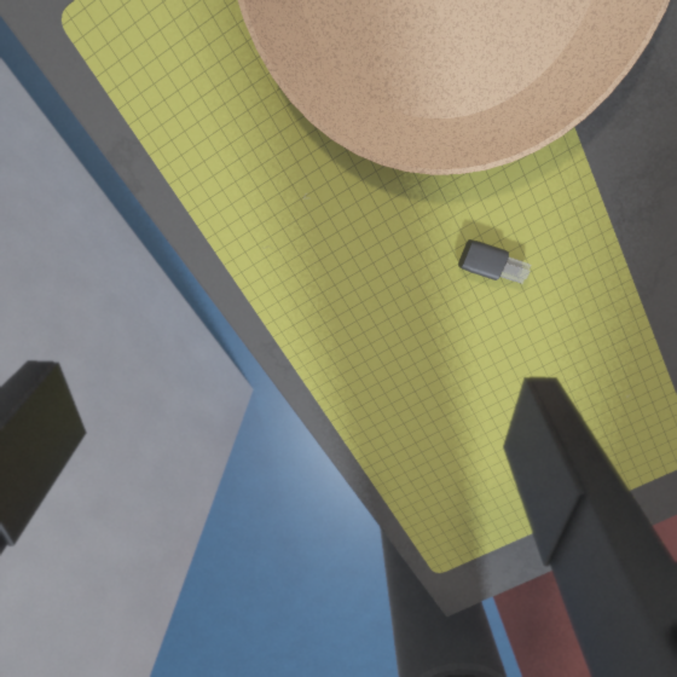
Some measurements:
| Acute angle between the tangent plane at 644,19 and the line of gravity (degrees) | 48 |
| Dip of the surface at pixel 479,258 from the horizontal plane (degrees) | 1 |
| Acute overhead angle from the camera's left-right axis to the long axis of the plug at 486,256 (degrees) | 18 |
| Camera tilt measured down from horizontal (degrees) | 70 |
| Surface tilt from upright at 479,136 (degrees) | 54 |
